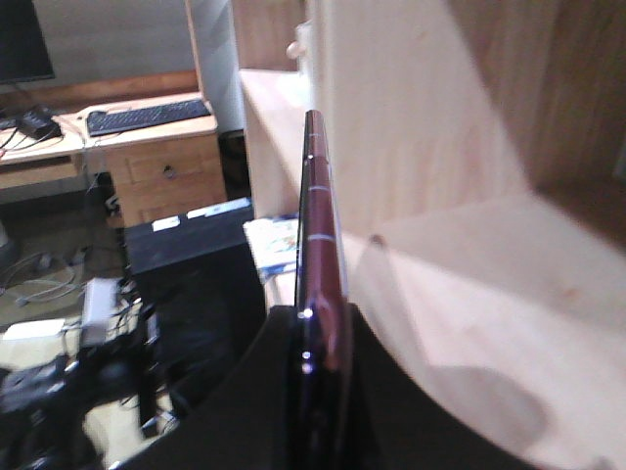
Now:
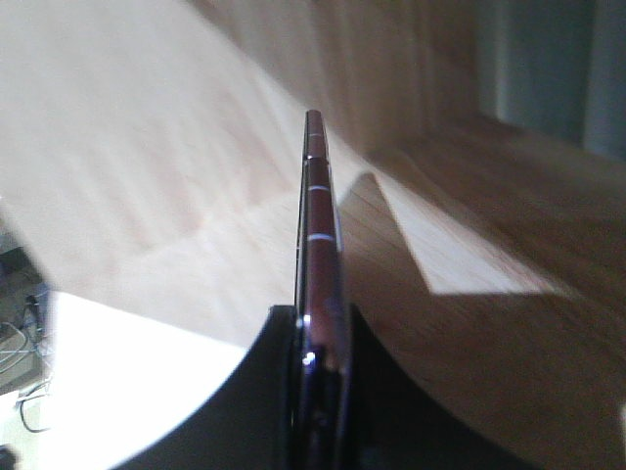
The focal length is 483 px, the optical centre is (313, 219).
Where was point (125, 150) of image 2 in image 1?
[409, 153]
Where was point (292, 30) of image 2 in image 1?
[526, 99]
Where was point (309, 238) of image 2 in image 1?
moved
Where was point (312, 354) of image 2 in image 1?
moved
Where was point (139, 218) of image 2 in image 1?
[396, 197]
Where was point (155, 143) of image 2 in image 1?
[425, 152]
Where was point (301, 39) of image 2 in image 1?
[528, 106]
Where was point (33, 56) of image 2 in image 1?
[391, 89]
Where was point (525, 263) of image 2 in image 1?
out of view
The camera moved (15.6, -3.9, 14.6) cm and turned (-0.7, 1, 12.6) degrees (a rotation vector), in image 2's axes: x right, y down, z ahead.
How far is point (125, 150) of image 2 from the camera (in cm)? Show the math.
In image 1: (409, 153)
Lens distortion: small
With the camera's turn undone = (409, 153) rotated by (0.7, -1, -12.6) degrees = (383, 129)
Shift in x = 383 − 125 = 258 px
Pixels from centre = 383 − 313 = 70 px
Depth = (focal length × move right − pixels from centre × move ahead) / shift = (483 × 15.6 − 70 × 14.6) / 258 = (7534.8 − 1022) / 258 = 6512.8 / 258 = 25.2 cm
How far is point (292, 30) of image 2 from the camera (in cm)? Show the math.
In image 1: (526, 99)
Lens distortion: small
With the camera's turn undone = (526, 99) rotated by (0.7, -1, -12.6) degrees = (485, 51)
Shift in x = 485 − 292 = 193 px
Pixels from centre = 485 − 313 = 172 px
Depth = (focal length × move right − pixels from centre × move ahead) / shift = (483 × 15.6 − 172 × 14.6) / 193 = (7534.8 − 2511.2) / 193 = 5023.6 / 193 = 26.0 cm
